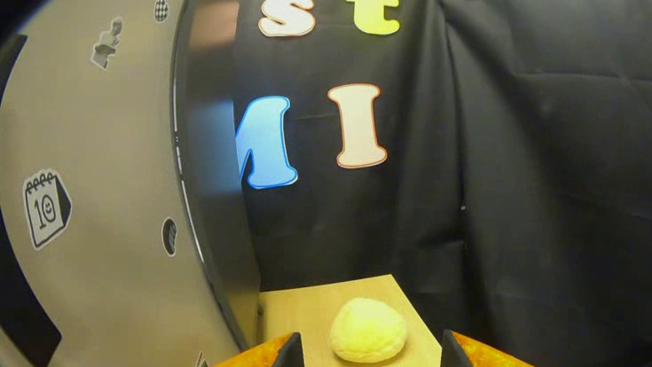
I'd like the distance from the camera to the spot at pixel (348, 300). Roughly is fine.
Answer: ~29 in
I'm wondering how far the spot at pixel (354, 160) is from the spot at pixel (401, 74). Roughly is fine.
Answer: ~16 in
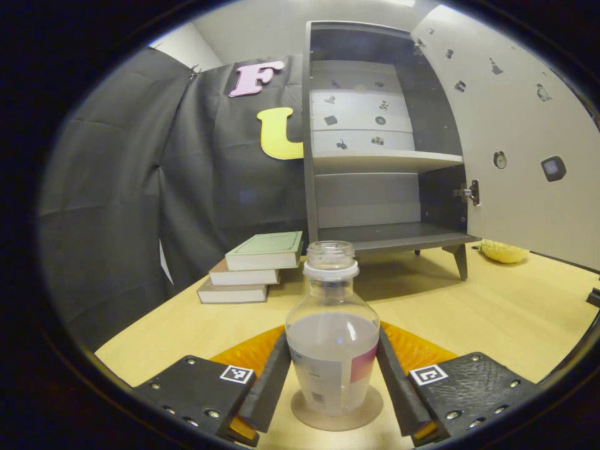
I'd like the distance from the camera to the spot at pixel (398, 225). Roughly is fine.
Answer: ~22 in
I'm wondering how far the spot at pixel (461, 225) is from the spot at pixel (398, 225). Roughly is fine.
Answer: ~8 in
